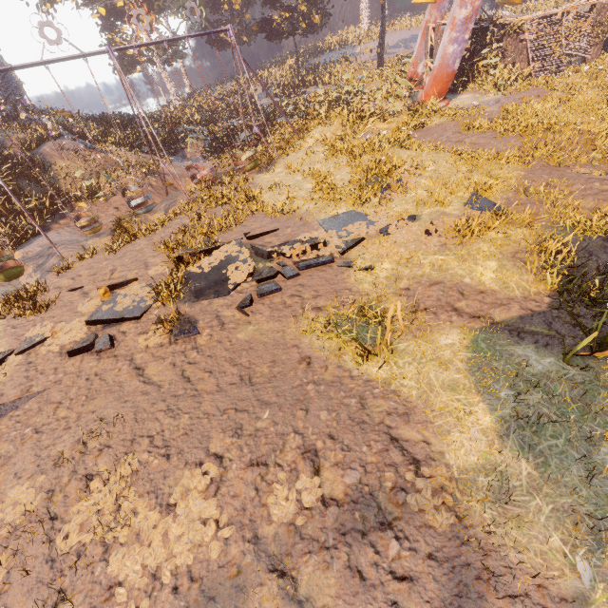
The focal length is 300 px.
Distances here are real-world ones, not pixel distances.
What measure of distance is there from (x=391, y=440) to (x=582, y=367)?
10.0 feet

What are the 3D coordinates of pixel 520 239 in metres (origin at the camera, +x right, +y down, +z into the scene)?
(5.08, -1.51, 7.15)

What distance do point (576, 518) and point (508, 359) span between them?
216 centimetres

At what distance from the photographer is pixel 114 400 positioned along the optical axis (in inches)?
236

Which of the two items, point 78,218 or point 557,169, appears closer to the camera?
point 557,169

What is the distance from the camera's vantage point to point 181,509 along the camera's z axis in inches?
155

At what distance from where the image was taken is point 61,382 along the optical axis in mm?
6844

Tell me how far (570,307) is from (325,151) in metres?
13.7

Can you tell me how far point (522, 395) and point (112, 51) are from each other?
17.7 meters

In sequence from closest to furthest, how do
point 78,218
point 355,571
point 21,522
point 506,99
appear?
point 355,571
point 21,522
point 78,218
point 506,99

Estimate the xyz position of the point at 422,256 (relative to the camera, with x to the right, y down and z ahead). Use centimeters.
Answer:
(286, -114, 736)

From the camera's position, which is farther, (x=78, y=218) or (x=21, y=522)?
(x=78, y=218)

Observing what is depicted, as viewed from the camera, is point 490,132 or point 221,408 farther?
point 490,132

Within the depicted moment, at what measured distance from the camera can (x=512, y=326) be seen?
17.4ft

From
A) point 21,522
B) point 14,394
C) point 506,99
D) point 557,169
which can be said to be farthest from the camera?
point 506,99

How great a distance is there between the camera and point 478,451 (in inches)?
156

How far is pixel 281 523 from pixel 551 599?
2.69 meters

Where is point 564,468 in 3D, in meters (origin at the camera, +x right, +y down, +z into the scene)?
(3.08, 1.94, 3.59)

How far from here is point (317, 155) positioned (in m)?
16.5

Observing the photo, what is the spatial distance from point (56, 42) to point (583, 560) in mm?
18875

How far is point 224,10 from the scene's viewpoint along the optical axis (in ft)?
130

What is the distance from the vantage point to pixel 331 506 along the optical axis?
373 cm

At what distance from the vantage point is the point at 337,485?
3.89 m
